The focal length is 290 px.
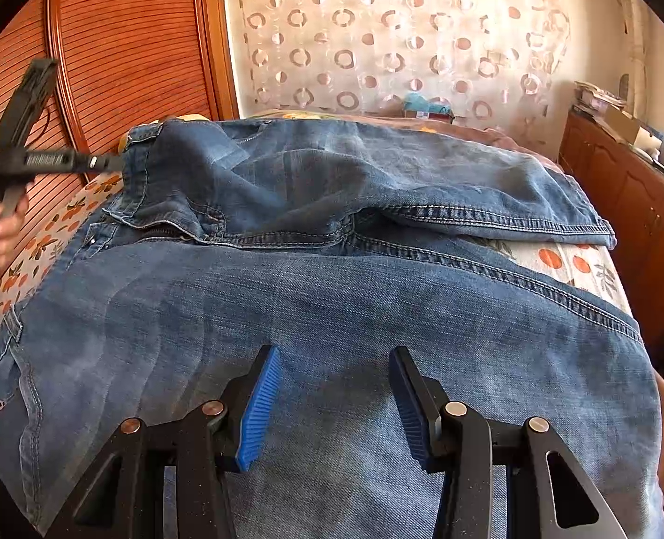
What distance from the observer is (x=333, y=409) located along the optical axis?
0.105m

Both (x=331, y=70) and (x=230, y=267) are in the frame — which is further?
(x=331, y=70)

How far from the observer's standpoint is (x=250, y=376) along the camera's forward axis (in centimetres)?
9.0

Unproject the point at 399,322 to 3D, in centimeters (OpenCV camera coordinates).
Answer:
(2.9, 2.3, 12.0)

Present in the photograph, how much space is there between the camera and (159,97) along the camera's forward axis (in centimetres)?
78.0

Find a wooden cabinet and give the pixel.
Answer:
[641, 224]

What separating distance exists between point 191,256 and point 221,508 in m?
0.136

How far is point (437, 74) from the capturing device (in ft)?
4.679

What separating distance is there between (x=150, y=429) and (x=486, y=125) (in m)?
2.031

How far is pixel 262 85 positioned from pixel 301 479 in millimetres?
2273

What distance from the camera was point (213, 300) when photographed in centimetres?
13.0

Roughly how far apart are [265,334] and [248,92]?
2.279m

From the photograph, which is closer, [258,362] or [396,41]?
[258,362]

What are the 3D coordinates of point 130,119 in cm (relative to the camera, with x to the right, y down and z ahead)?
(-67.8, -50.9, 69.3)

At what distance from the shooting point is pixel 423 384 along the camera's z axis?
0.277 feet

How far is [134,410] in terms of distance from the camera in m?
0.098

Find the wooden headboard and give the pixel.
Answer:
[124,55]

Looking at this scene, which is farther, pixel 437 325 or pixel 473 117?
pixel 473 117

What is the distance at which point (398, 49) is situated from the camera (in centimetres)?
137.9
